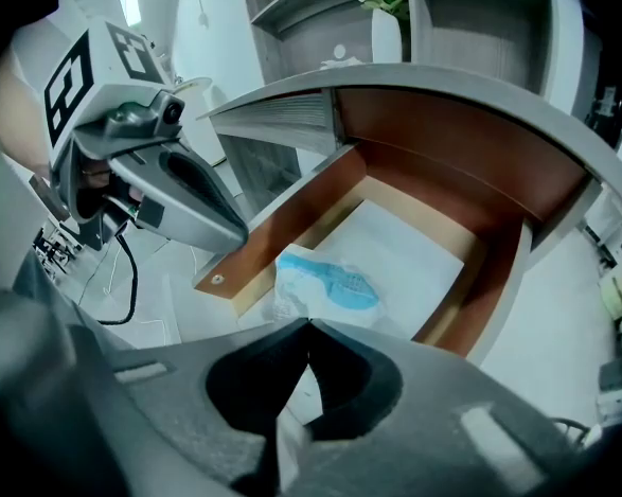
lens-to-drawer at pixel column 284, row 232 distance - 16.6 cm.
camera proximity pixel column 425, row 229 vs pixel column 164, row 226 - Pixel column 164, row 226.
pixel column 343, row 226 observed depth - 16.2 cm.
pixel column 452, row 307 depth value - 10.7 cm.
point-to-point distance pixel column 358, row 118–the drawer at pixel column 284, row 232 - 13.5 cm.
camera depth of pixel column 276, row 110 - 18.0 cm.
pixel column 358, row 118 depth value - 12.2 cm.
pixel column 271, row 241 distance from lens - 16.2 cm.
